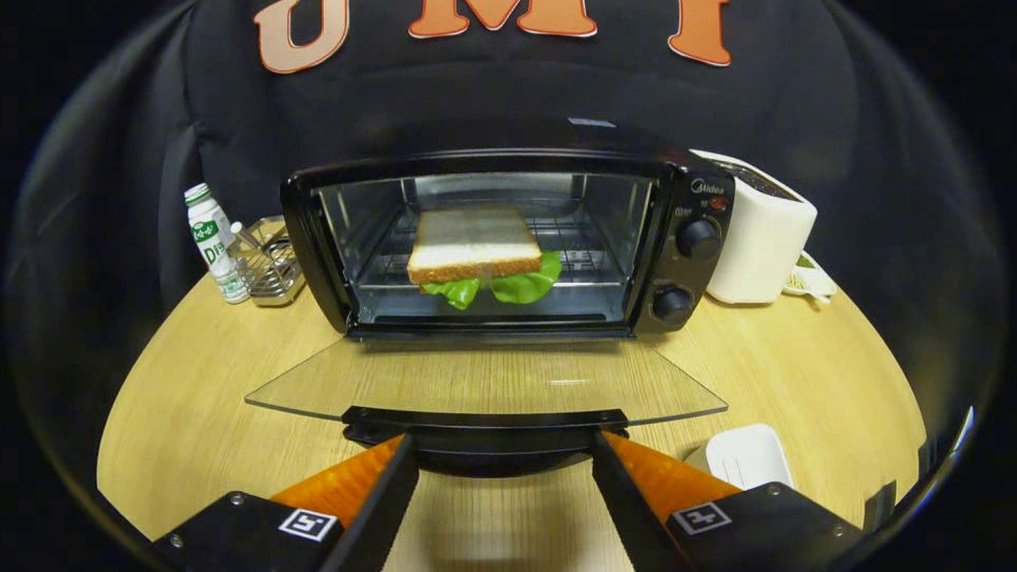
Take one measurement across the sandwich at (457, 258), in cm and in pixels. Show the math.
Physical size ≈ 9.7 cm
Edges: (408, 263), (540, 251)
Size in pixels = √((540 − 408)² + (263 − 251)²) = 133 px
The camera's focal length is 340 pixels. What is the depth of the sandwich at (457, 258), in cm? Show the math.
Distance from the camera = focal length × physical size / size in pixels = 340 × 9.7 / 133 = 24.8 cm
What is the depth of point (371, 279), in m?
0.305
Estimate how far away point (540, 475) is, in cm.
21.3
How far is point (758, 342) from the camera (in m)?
0.300
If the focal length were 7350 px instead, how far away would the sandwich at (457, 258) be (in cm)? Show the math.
Distance from the camera = focal length × physical size / size in pixels = 7350 × 9.7 / 133 = 536.1 cm
